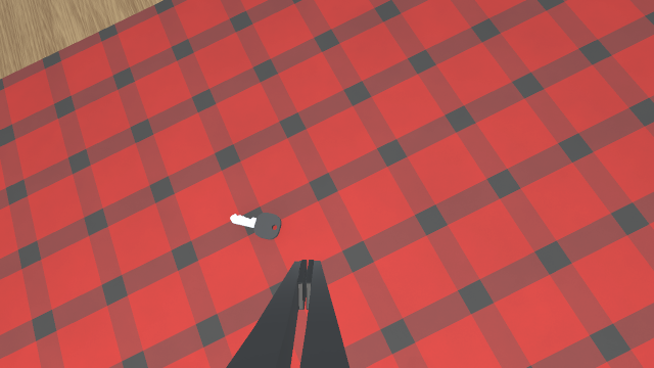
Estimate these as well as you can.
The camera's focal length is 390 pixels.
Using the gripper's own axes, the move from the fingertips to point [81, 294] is 178 mm left, 68 mm down and 114 mm forward.
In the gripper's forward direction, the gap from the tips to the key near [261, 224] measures 119 mm.
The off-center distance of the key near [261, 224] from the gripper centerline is 41 mm left.
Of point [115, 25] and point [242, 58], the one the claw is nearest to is point [242, 58].
